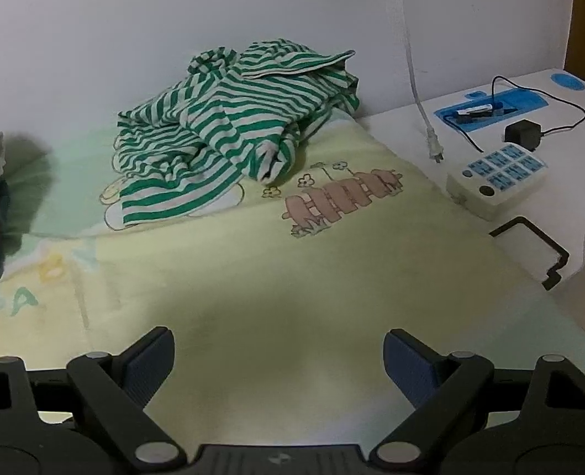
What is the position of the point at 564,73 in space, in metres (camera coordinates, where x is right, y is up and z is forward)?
(0.719, 0.429, 0.845)

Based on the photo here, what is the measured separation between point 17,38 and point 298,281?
488 mm

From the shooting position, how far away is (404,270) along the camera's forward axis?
0.322m

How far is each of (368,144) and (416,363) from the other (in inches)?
14.51

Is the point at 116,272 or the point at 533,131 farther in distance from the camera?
the point at 533,131

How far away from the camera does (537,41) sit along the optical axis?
0.818m

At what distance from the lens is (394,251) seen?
338 millimetres

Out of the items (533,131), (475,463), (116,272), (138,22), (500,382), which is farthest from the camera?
(533,131)

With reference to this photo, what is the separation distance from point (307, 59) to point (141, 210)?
11.14 inches

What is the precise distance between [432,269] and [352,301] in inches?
2.87

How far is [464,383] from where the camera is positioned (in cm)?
7.8

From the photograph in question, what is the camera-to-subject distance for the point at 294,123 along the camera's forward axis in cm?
42.3

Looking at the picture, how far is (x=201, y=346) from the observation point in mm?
293

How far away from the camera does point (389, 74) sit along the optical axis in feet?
2.318

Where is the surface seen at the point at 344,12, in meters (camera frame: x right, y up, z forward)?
(0.089, 0.368, 0.600)

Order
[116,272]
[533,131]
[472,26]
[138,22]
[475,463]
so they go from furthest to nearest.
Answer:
[472,26] → [533,131] → [138,22] → [116,272] → [475,463]

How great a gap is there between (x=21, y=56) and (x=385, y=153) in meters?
0.493

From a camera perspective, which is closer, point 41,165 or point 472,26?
point 41,165

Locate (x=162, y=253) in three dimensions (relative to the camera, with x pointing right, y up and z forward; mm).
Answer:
(-119, -14, 365)

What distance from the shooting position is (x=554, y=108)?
712mm

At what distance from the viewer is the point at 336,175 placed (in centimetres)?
41.4

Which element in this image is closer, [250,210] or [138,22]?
[250,210]

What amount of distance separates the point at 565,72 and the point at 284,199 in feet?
3.119
